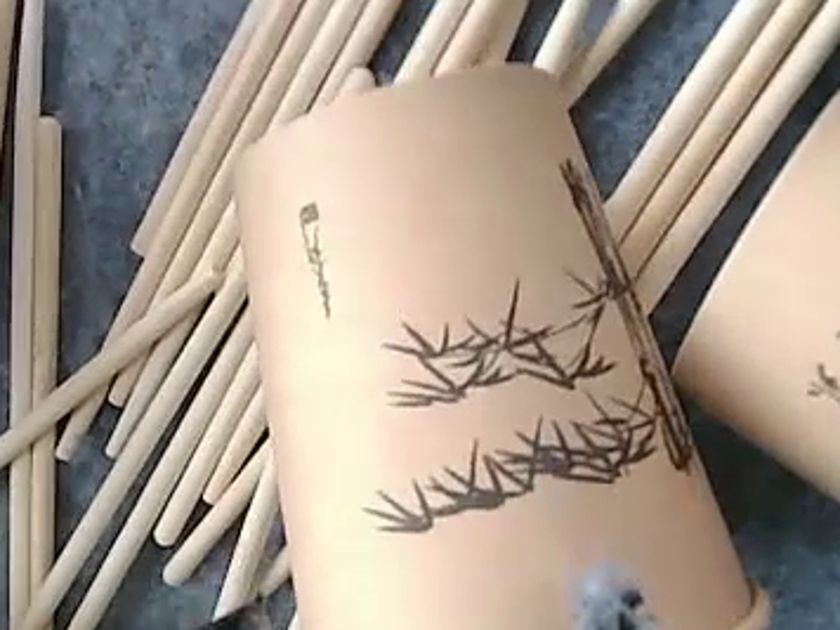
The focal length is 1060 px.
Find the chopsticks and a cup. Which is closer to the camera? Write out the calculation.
Chopsticks: at (29, 256), depth ≈ 23.9 cm
Cup: at (487, 371), depth ≈ 14.2 cm
Depths: 14.2 < 23.9
Closer to the camera: cup
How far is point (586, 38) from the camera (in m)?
0.191
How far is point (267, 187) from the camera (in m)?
0.157
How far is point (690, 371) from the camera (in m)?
0.160
